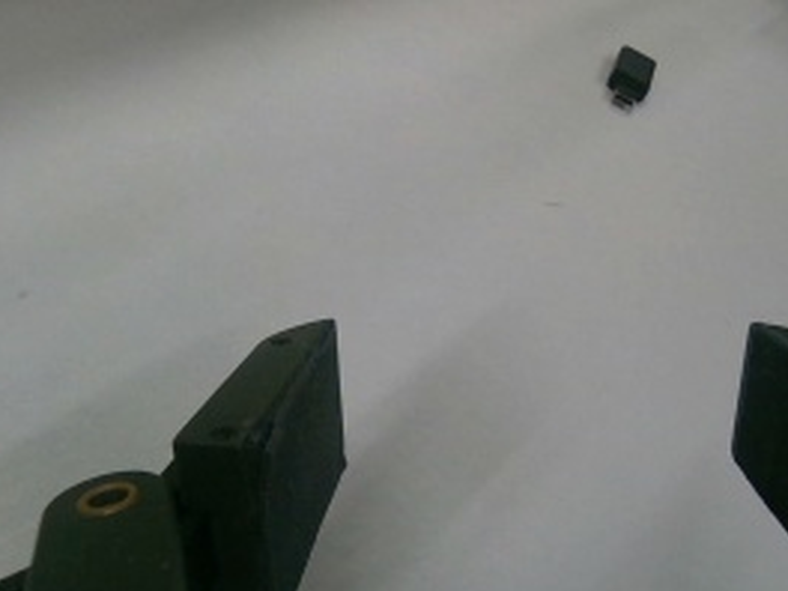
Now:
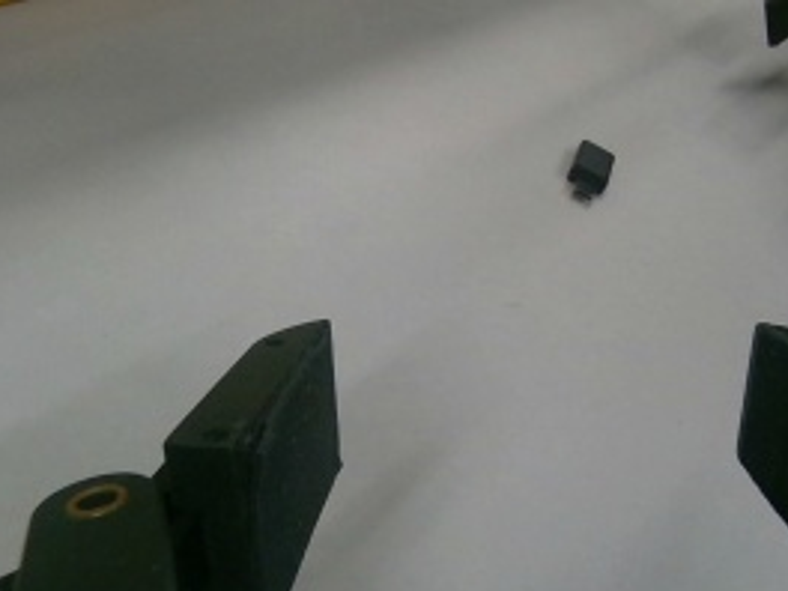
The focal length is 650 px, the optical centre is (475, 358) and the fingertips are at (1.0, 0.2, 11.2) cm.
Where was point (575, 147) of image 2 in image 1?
[615, 53]
